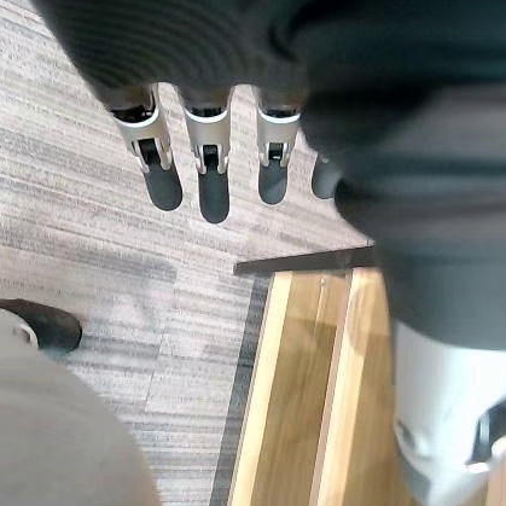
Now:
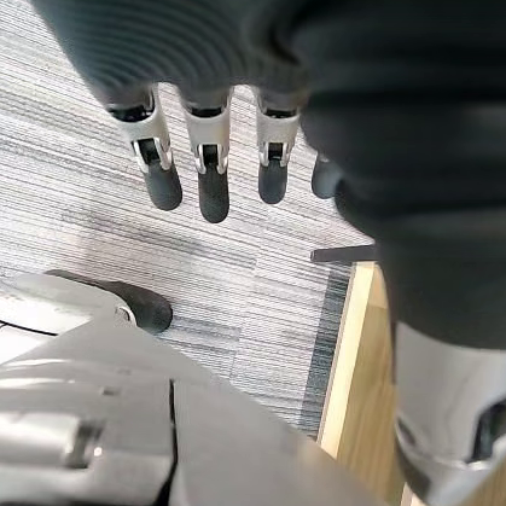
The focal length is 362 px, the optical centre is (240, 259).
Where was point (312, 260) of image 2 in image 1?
[235, 272]
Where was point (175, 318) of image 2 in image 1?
[85, 337]
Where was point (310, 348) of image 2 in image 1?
[234, 362]
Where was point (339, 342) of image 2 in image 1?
[258, 355]
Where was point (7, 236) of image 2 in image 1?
out of view
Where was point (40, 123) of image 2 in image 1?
out of view
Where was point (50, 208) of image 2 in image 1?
out of view
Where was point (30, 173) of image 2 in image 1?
out of view
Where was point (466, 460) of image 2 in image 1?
on the gripper
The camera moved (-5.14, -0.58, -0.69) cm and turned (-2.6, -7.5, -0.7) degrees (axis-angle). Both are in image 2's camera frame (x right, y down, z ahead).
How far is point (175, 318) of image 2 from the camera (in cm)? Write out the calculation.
Match in image 1: (85, 337)
Lens distortion: small
Without the rotation = (85, 337) rotated by (2.6, 7.5, 0.7) degrees = (139, 315)
Parallax in x = 139 − 175 = -36 px
Pixels from centre = 139 − 240 = -101 px
Depth = (focal length × move right − pixels from centre × move ahead) / parallax = (362 × (-5.14) − (-101) × (-0.69)) / (-36) = (-1860.68 − 69.69) / (-36) = -1930.37 / (-36) = 53.6 cm
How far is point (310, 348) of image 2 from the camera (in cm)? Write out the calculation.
Match in image 1: (234, 362)
Lens distortion: small
Without the rotation = (234, 362) rotated by (2.6, 7.5, 0.7) degrees = (280, 345)
Parallax in x = 280 − 310 = -30 px
Pixels from centre = 280 − 240 = 40 px
Depth = (focal length × move right − pixels from centre × move ahead) / parallax = (362 × (-5.14) − 40 × (-0.69)) / (-30) = (-1860.68 − (-27.6)) / (-30) = -1833.08 / (-30) = 61.1 cm
